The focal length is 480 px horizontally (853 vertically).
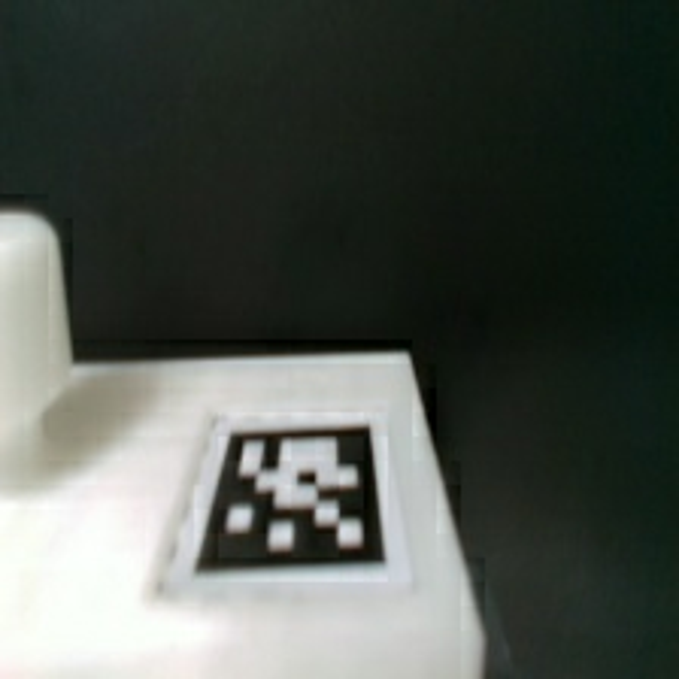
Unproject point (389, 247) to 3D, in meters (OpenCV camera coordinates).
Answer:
(0.008, -0.009, 0.086)

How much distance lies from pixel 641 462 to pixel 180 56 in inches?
3.76

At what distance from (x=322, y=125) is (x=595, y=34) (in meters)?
0.047

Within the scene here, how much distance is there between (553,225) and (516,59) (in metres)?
0.018

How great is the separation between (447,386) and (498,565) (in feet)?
0.081

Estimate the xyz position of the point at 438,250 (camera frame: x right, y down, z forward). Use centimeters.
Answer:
(1.7, -0.9, 8.7)

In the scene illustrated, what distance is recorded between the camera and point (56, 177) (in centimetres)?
8.3

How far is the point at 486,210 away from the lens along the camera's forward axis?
0.281ft

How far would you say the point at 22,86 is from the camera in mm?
81

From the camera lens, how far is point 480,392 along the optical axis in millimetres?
91

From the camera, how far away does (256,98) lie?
0.082m

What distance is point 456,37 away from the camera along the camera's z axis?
0.081 metres

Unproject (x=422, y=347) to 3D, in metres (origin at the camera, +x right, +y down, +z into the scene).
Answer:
(0.015, 0.001, 0.089)

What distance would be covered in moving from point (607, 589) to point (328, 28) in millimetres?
83

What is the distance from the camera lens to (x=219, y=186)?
84 millimetres

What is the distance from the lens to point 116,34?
0.080 metres

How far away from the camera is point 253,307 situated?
0.088 m

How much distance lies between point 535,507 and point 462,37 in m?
0.053
